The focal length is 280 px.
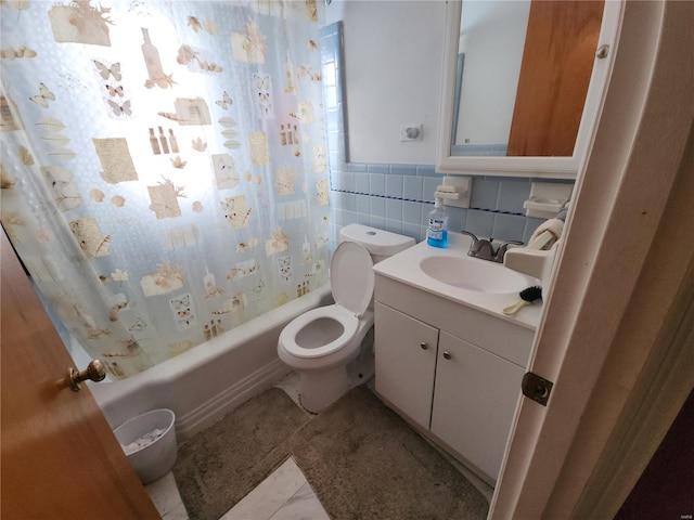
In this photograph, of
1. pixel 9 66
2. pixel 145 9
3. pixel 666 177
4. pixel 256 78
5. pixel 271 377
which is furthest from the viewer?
pixel 271 377

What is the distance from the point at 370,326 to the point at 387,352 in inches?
9.0

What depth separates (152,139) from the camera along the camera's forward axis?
1.08 metres

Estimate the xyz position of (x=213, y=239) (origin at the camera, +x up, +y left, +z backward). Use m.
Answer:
(0.10, 0.64, -1.35)

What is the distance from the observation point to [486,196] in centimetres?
117

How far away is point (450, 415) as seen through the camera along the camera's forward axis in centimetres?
108

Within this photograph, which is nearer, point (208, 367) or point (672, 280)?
point (672, 280)

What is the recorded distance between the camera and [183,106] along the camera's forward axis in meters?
1.13

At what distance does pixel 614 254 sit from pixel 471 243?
960mm

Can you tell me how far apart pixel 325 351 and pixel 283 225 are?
740 mm

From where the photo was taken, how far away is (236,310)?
153 cm

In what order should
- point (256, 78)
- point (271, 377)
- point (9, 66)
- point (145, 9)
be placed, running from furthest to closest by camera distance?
point (271, 377) > point (256, 78) > point (145, 9) > point (9, 66)

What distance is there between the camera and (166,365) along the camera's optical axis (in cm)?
132

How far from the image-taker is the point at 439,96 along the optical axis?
1166 millimetres

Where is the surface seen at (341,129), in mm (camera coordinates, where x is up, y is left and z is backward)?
(753, 34, -1612)

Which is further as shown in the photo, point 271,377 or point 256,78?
point 271,377

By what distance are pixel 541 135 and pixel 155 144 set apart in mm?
1427

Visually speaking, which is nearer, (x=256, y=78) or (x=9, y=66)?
(x=9, y=66)

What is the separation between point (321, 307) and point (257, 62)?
130 centimetres

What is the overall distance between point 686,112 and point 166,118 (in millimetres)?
1386

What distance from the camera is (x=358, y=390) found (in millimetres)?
1524

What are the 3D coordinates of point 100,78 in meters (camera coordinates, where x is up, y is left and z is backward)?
(0.62, 0.84, -0.95)

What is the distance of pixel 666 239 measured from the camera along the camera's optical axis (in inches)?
11.2
